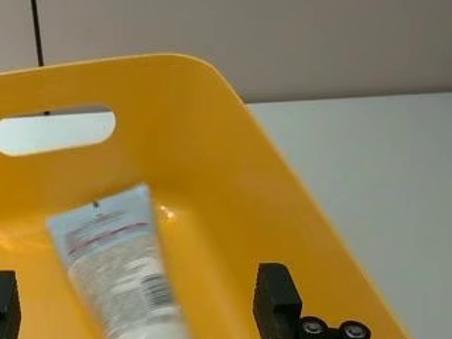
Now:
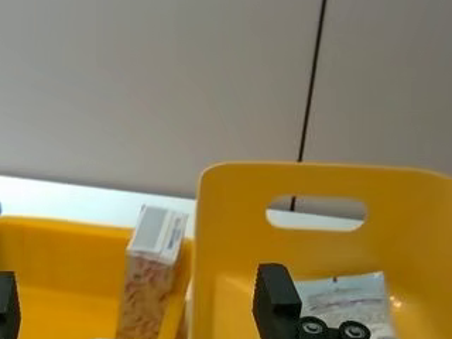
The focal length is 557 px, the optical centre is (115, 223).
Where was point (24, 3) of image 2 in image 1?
out of view
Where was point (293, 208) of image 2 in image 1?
[44, 111]
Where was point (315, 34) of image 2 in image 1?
out of view
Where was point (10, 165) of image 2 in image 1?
out of view
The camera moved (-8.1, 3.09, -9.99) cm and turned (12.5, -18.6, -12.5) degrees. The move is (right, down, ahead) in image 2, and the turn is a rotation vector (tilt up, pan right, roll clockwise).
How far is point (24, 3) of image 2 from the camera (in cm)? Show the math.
Same point in image 1: out of view, so can't triangulate
Estimated depth ≈ 55.2 cm
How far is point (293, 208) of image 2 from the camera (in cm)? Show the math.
Same point in image 1: (44, 111)
Lens distortion: small
With the camera's turn undone = (44, 111) rotated by (-12.5, 18.6, 12.5) degrees = (238, 241)
Parallax in x = 238 - 293 = -55 px
Pixels from centre = 238 - 115 = 123 px
Depth = (focal length · move right - pixels from centre · move ahead) / parallax = (557 · (-8.1) - 123 · (-9.99)) / (-55) = (-4511.7 - (-1228.77)) / (-55) = -3282.93 / (-55) = 59.7 cm
